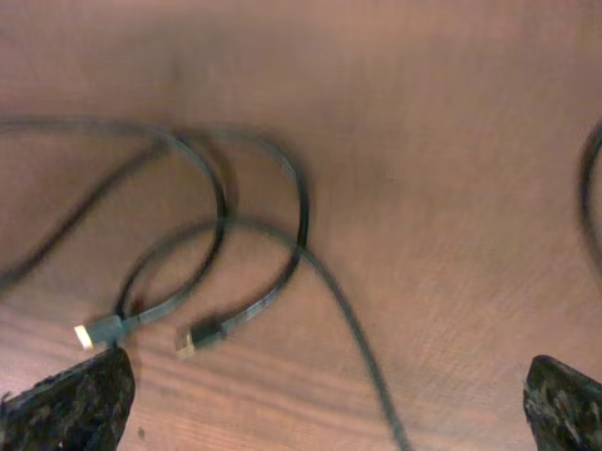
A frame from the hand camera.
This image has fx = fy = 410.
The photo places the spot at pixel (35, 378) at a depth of 10 inches.
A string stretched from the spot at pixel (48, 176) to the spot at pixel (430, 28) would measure 12 inches.
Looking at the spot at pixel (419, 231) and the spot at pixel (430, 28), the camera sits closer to the spot at pixel (419, 231).
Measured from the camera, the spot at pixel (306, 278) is 10 inches away.
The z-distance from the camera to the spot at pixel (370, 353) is 9 inches.
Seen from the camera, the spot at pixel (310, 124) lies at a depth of 11 inches.
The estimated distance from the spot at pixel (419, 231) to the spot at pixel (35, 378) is 10 inches.
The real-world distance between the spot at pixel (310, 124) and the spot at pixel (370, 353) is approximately 6 inches.
